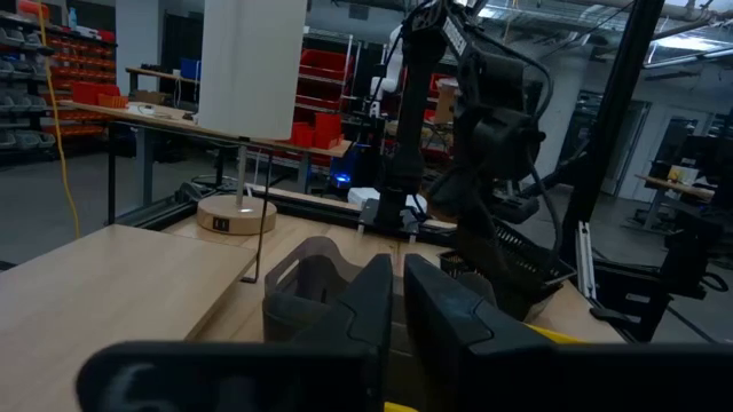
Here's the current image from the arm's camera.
How far away from the viewer does the point at column 41, row 224 sit (metres)? Answer: 2.414 meters
the point at column 343, row 235 further than 1 meter from cam
(yes/no) Answer: No
Does the point at column 8, row 227 or the point at column 255, row 74 sit farther from the camera? Answer: The point at column 8, row 227
How far does the camera sit from the point at column 426, row 26 (metres)? Answer: 0.627 meters
What's the depth to the point at column 48, row 216 (metres)? Answer: 2.539 meters
Need depth of the point at column 207, row 73 from the camera. (Unit: metres) Answer: 0.587 meters
